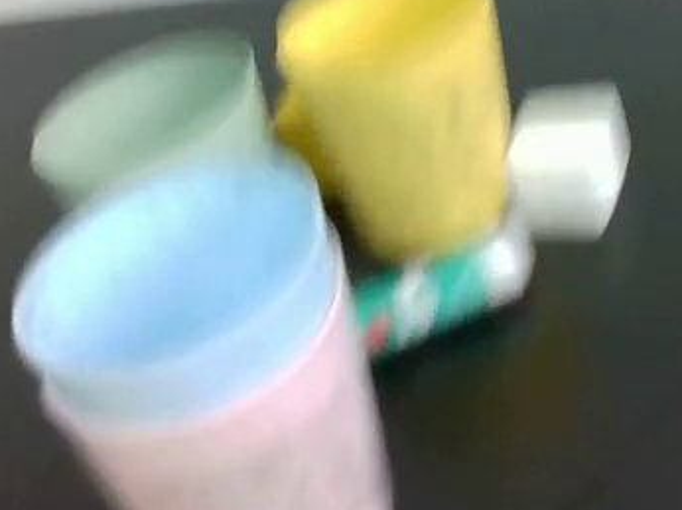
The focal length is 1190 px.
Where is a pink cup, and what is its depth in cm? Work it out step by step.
Pixel: (278, 473)
Edge pixels: (115, 508), (374, 409)
Apparent span = √((374 - 115)² + (508 - 409)²) = 277 px
Real span ≈ 6.8 cm
Depth = focal length × real span / apparent span = 1190 × 6.8 / 277 = 29.2 cm
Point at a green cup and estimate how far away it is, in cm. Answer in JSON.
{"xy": [174, 99], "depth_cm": 43.7}
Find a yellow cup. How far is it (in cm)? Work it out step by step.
Pixel: (432, 75)
Edge pixels: (313, 125), (507, 94)
Apparent span = √((507 - 313)² + (125 - 94)²) = 196 px
Real span ≈ 6.8 cm
Depth = focal length × real span / apparent span = 1190 × 6.8 / 196 = 41.3 cm
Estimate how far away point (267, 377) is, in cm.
26.7
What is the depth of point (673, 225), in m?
0.404
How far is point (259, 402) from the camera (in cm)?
26.7
